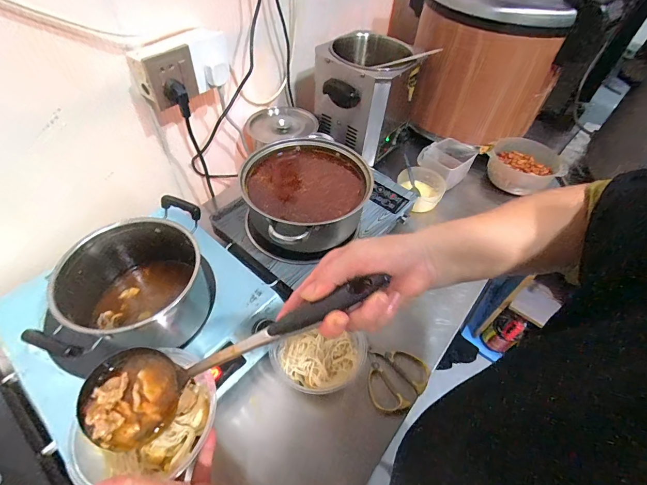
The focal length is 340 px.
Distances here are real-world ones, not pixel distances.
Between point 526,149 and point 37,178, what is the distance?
1.056 metres

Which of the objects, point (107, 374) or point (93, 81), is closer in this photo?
point (107, 374)

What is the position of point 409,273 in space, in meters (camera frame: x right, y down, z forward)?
(0.073, 0.027, 0.285)

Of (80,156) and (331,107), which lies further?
(331,107)

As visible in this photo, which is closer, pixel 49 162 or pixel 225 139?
pixel 49 162

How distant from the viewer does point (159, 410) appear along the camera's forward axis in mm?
337

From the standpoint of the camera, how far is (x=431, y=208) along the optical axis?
0.757 metres

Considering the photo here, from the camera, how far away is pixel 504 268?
0.316 m

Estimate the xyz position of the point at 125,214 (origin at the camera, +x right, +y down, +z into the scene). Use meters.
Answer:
(-0.392, -0.056, 0.665)

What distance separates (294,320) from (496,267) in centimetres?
19.4

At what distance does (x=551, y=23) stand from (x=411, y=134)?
35.2cm

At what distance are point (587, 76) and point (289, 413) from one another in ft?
3.569

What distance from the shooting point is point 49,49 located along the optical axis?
473 millimetres

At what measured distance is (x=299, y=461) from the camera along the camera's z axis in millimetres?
487

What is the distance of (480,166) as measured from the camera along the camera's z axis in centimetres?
82.6

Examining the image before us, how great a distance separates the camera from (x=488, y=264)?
312mm

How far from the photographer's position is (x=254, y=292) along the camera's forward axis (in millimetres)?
559

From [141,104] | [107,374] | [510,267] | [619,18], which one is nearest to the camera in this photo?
[510,267]

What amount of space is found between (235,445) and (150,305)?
26.3cm

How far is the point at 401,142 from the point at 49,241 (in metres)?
0.787

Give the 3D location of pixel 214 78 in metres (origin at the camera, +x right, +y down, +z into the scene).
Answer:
(-0.207, -0.312, 0.635)

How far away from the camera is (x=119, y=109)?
23.29 inches

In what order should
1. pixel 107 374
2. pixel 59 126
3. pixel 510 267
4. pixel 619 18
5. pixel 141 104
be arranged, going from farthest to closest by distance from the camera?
pixel 619 18 > pixel 141 104 > pixel 59 126 > pixel 107 374 > pixel 510 267
